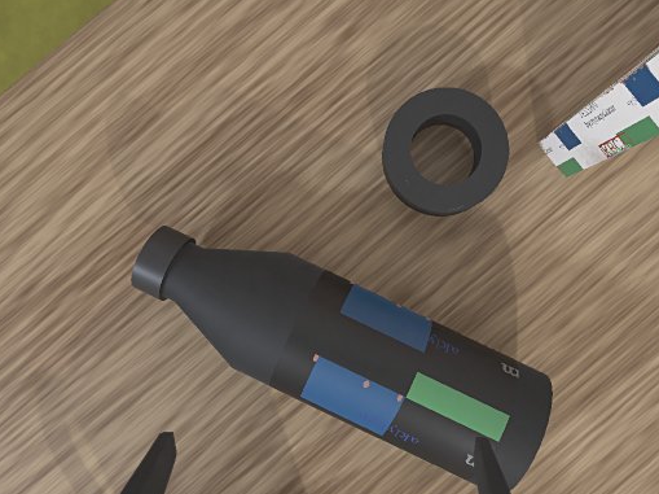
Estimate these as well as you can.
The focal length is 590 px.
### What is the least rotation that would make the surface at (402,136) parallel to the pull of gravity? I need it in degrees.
90°

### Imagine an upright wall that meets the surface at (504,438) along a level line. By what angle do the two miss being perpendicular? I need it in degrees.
2°

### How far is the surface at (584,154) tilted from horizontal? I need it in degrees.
90°

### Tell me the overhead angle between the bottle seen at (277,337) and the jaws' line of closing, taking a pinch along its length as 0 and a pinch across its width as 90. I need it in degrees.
25°

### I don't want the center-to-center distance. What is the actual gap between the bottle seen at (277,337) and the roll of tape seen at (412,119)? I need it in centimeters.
4.4 centimeters

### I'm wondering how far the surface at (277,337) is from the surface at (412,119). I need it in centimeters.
11.4 centimeters

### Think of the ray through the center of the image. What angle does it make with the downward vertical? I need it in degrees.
4°

